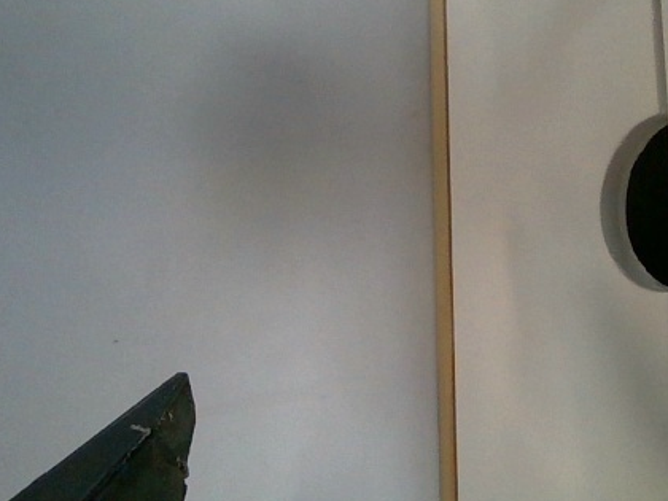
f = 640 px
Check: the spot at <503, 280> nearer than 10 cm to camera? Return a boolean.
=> false
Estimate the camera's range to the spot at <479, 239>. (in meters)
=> 0.209 m
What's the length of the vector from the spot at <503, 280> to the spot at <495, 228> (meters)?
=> 0.017 m
